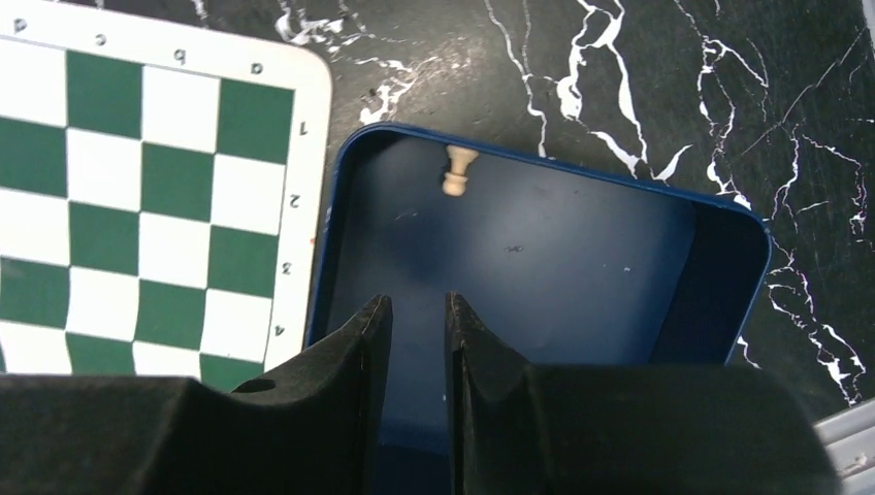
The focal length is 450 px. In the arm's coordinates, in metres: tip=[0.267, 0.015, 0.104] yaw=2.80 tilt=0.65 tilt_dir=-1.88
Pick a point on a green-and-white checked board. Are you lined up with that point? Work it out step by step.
Green-and-white checked board: at (165, 116)
Going straight down, the gripper lands at: (425, 246)
Offset right in the image ≈ -0.129 m
Offset up in the image ≈ 0.067 m
Image right, in the arm's axes = (cos(yaw), sin(yaw)) = (cos(2.80), sin(2.80)) = (-0.942, 0.335)
Image up, in the arm's axes = (-sin(yaw), cos(yaw)) = (-0.335, -0.942)
Move = offset right × image right + offset up × image up = -0.129 × (-0.942, 0.335) + 0.067 × (-0.335, -0.942) = (0.099, -0.106) m
Goal = tip + move = (0.267, 0.015) + (0.099, -0.106) = (0.366, -0.091) m
Length of the move = √(0.099² + (-0.106)²) = 0.145 m
Lined up (within 0.02 m)? 0.145 ≥ 0.02, so no
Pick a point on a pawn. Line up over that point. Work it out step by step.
Pawn: at (454, 175)
Going straight down, the gripper lands at: (425, 246)
Offset right in the image ≈ 0.014 m
Offset up in the image ≈ 0.037 m
Image right, in the arm's axes = (cos(yaw), sin(yaw)) = (cos(2.80), sin(2.80)) = (-0.942, 0.335)
Image up, in the arm's axes = (-sin(yaw), cos(yaw)) = (-0.335, -0.942)
Move = offset right × image right + offset up × image up = 0.014 × (-0.942, 0.335) + 0.037 × (-0.335, -0.942) = (-0.026, -0.030) m
Goal = tip + move = (0.267, 0.015) + (-0.026, -0.030) = (0.241, -0.015) m
Length of the move = √((-0.026)² + (-0.030)²) = 0.040 m
Lined up before the move (within 0.02 m)? 0.040 ≥ 0.02, so no
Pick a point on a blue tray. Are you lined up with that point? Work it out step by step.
Blue tray: at (606, 265)
Going straight down, the gripper lands at: (425, 246)
Offset right in the image ≈ 0.097 m
Offset up in the image ≈ -0.011 m
Image right, in the arm's axes = (cos(yaw), sin(yaw)) = (cos(2.80), sin(2.80)) = (-0.942, 0.335)
Image up, in the arm's axes = (-sin(yaw), cos(yaw)) = (-0.335, -0.942)
Move = offset right × image right + offset up × image up = 0.097 × (-0.942, 0.335) + (-0.011) × (-0.335, -0.942) = (-0.088, 0.043) m
Goal = tip + move = (0.267, 0.015) + (-0.088, 0.043) = (0.179, 0.058) m
Length of the move = √((-0.088)² + 0.043²) = 0.098 m
Lined up (within 0.02 m)? 0.098 ≥ 0.02, so no
